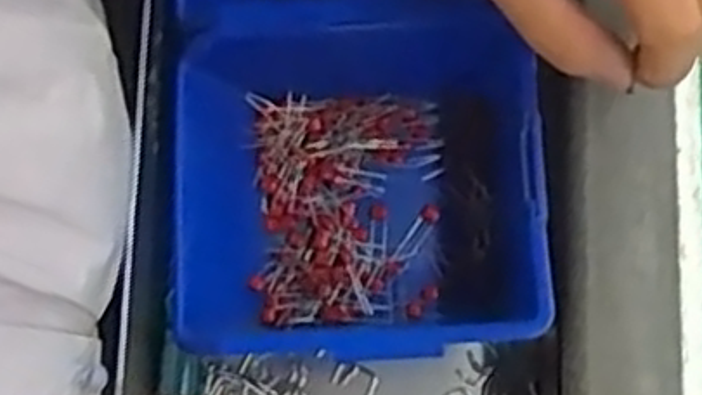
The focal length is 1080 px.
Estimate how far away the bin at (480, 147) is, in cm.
39.8
